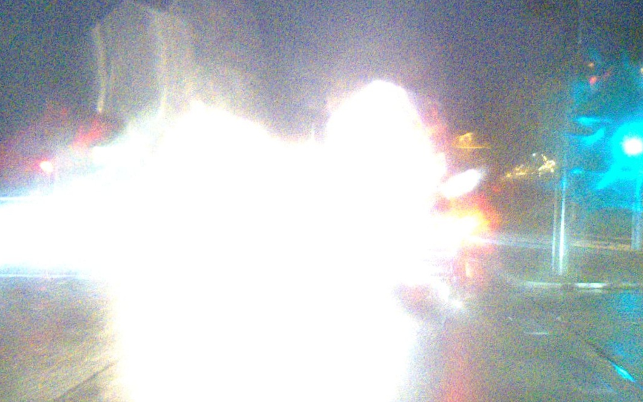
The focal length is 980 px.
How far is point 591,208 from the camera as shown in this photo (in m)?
46.9

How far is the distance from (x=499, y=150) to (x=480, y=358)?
57.4m

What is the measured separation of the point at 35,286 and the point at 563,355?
8.49 m

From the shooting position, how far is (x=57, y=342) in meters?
9.58

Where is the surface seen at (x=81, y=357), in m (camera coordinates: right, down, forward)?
(-2.10, 1.31, 8.89)

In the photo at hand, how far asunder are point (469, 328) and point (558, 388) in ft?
10.4

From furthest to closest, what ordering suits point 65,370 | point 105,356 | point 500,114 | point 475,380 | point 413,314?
1. point 500,114
2. point 413,314
3. point 105,356
4. point 65,370
5. point 475,380

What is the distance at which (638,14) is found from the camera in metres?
23.9

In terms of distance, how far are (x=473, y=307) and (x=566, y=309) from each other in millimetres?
1172

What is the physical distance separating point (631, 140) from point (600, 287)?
970 centimetres

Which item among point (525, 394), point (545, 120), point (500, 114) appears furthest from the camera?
point (500, 114)

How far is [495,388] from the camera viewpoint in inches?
293

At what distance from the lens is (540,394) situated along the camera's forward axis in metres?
7.19

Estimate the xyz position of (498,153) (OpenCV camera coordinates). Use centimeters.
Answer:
(1196, -303, 6517)

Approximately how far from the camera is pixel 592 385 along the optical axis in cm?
747

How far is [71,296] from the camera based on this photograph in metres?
13.5

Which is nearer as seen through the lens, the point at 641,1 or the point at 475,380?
the point at 475,380

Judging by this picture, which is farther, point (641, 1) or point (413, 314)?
point (641, 1)

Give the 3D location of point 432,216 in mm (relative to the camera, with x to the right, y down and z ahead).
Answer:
(1402, 186, 12257)

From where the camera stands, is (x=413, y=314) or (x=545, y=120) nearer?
(x=413, y=314)

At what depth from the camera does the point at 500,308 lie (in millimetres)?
12128

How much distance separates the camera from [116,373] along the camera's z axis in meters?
8.27

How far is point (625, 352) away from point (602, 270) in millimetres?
8606
